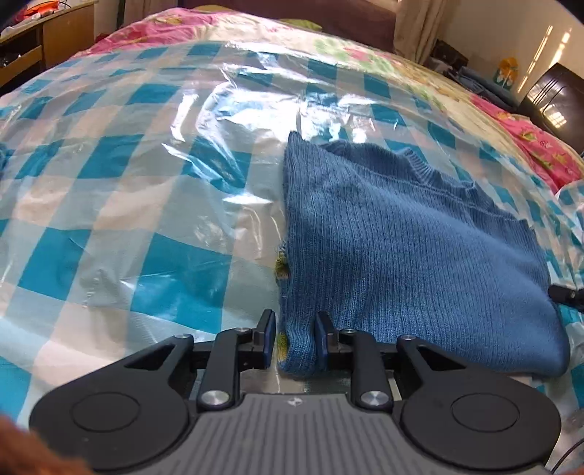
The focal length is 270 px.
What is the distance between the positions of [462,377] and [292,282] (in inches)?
4.57

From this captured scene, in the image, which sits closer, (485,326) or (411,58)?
(485,326)

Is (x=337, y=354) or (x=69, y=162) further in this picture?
(x=69, y=162)

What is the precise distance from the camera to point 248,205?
7.82 inches

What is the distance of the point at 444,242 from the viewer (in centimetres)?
20.9

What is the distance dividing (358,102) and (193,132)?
28.7 cm

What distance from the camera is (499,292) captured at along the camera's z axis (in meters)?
0.190

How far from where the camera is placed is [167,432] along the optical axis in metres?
0.045

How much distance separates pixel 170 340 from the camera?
88mm

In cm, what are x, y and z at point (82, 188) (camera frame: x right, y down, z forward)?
(-17.9, -5.6, 17.2)

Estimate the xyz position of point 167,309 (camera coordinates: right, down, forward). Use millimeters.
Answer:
(-71, 30, 138)

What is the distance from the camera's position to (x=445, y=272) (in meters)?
0.190

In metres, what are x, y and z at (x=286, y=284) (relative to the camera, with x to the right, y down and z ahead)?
(-0.006, 0.018, 0.170)

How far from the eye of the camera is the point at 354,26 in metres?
1.385

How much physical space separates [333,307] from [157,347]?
0.108 m

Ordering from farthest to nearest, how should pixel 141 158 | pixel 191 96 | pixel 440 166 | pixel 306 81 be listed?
1. pixel 306 81
2. pixel 440 166
3. pixel 191 96
4. pixel 141 158

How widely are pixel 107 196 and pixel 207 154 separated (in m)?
0.091

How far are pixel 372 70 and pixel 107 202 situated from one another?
27.08 inches

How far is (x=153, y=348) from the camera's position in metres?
0.081

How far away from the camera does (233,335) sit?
0.320ft

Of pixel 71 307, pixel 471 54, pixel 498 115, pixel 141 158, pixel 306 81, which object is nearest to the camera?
pixel 71 307

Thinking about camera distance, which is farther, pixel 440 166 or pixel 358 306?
pixel 440 166

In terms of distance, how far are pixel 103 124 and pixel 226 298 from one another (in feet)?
0.774
